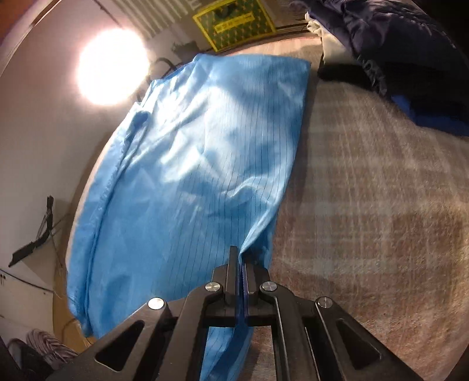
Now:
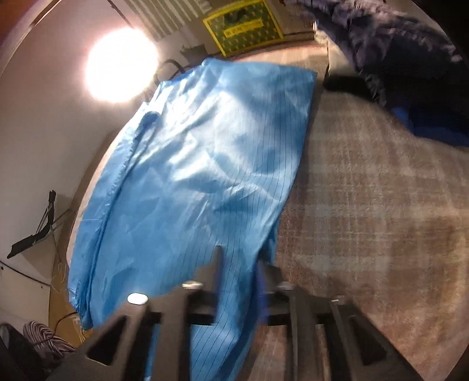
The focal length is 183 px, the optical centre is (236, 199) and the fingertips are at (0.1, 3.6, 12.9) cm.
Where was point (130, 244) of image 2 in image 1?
[123, 248]
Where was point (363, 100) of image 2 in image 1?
[361, 89]
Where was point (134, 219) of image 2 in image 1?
[127, 222]
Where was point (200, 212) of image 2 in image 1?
[192, 217]
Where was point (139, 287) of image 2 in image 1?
[133, 293]
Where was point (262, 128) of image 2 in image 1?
[254, 122]
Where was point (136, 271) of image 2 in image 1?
[130, 277]
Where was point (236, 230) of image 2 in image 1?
[228, 234]
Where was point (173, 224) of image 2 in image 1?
[165, 228]
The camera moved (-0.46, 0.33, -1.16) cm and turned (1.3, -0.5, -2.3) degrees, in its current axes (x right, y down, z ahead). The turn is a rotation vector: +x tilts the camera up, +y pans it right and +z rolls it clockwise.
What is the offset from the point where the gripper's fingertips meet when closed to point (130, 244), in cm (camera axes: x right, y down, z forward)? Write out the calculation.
Match in image 1: (123, 248)
Lens distortion: too large to triangulate
Depth ≈ 20.0 cm
Right of the camera ≈ -13.6 cm
Down from the camera ≈ 5.7 cm
Offset = (right, down, depth) - fingertips = (-13.6, 5.7, 20.0) - (0.1, 3.6, 12.9) = (-13.7, 2.1, 7.1) cm
Between the fingers? no
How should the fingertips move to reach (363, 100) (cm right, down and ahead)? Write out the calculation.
Match in image 1: (361, 89)
Lens distortion: too large to triangulate
Depth ≈ 15.6 cm
Right of the camera ≈ 15.3 cm
Down from the camera ≈ -12.0 cm
Offset = (right, down, depth) - fingertips = (15.3, -12.0, 15.6) - (0.1, 3.6, 12.9) = (15.2, -15.6, 2.7) cm
Between the fingers? no
